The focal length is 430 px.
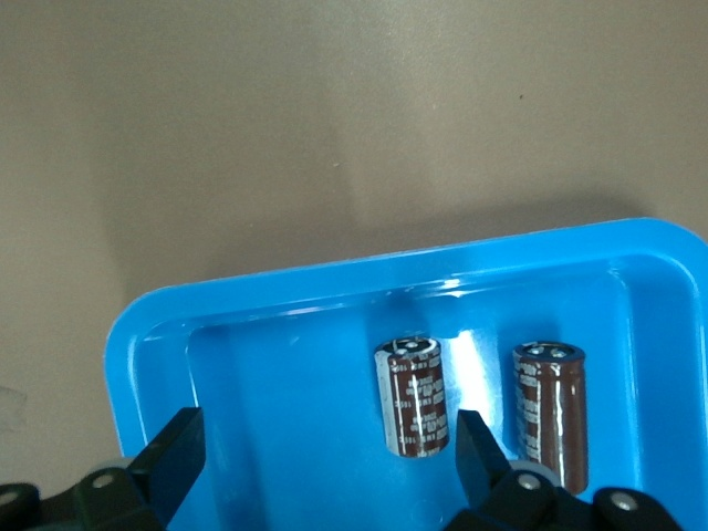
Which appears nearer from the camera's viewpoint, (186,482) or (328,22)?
(186,482)

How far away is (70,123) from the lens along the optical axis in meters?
0.206

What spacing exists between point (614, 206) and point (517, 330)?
0.239 feet

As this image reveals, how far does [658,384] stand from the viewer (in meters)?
0.194

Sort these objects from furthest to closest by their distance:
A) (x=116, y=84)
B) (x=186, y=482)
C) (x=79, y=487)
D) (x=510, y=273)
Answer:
(x=116, y=84) > (x=510, y=273) > (x=186, y=482) > (x=79, y=487)

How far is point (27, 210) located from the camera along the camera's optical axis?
0.212 meters

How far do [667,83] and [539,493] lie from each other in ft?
0.621

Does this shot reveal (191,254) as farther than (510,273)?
Yes

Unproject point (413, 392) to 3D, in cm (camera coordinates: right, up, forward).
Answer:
(2.3, -5.1, 18.0)

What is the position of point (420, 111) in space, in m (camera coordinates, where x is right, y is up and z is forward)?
(0.029, 0.073, 0.197)

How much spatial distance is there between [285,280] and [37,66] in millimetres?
163

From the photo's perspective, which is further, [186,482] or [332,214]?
[332,214]

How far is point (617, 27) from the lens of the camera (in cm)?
18.9

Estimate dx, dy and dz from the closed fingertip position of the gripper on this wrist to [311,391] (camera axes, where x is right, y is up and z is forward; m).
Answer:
(-0.013, 0.002, 0.049)

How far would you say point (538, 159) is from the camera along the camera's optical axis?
0.197m

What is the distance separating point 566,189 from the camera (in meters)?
0.198

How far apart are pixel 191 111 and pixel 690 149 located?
23.1cm

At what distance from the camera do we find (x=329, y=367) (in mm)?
211

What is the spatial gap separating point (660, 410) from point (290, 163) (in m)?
0.206

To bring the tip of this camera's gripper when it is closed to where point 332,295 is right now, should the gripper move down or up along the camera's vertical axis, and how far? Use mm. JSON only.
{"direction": "up", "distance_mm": 52}

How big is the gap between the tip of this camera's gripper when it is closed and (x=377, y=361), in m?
0.038

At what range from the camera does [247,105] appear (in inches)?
7.90

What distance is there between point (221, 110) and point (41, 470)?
0.213 meters

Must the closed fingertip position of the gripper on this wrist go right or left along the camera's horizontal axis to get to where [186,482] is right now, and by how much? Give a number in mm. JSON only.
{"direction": "left", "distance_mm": 44}

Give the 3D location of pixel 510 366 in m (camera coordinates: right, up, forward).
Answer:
(0.074, -0.047, 0.206)

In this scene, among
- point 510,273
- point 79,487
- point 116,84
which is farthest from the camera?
point 116,84

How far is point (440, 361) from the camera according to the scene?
0.617ft
